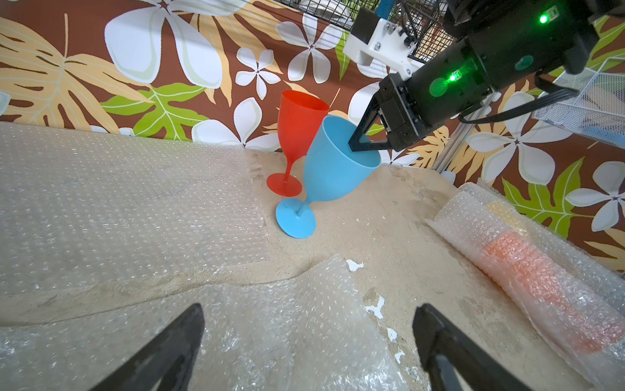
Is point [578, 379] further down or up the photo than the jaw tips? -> down
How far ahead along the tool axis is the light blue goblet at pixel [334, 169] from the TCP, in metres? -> 0.173 m
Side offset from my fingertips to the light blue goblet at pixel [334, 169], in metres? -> right 0.027 m
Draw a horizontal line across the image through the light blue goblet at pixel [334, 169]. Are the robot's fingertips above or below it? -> below
